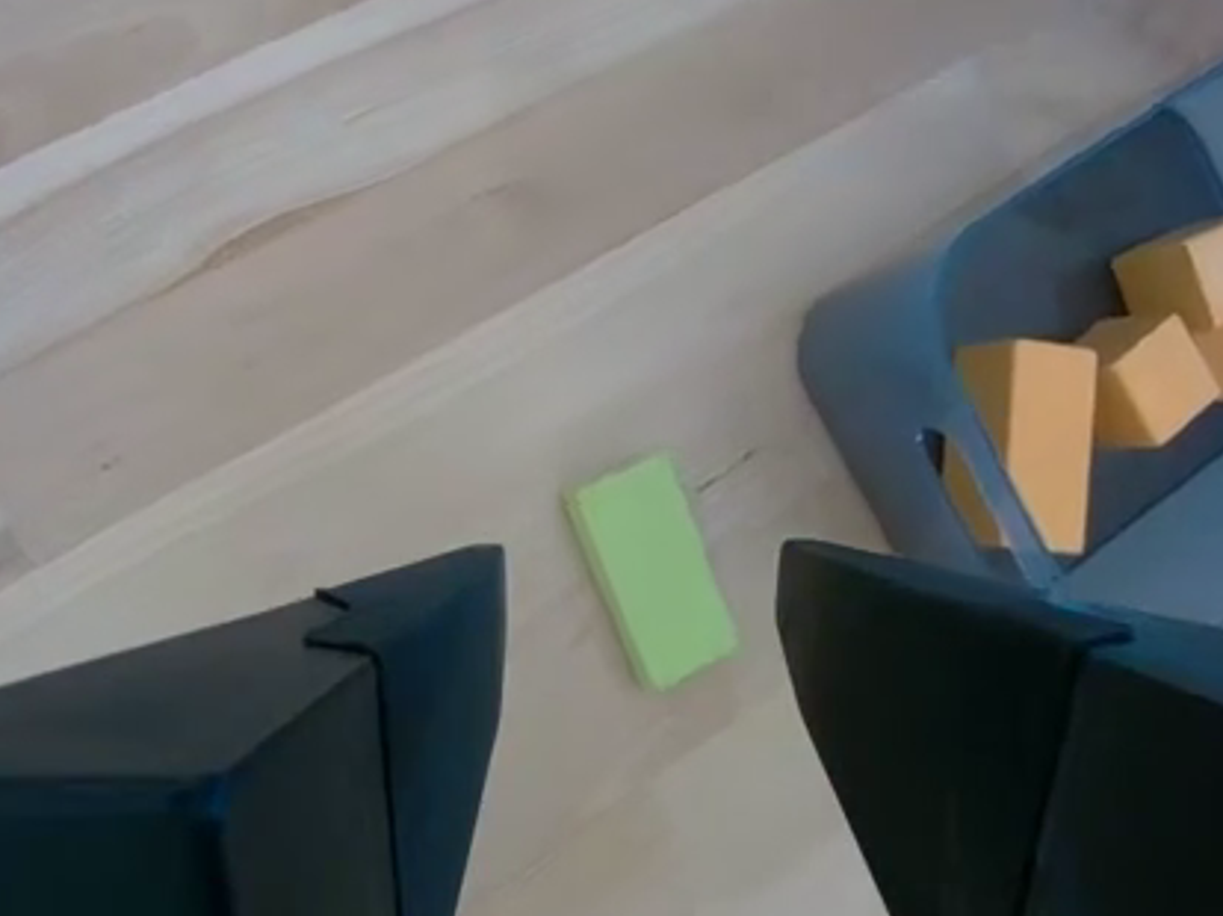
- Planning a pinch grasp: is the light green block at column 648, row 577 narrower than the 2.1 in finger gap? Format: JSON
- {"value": true}
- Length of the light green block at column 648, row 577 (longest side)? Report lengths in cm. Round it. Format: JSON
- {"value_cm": 6}
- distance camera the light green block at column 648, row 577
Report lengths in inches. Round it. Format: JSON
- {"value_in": 11}
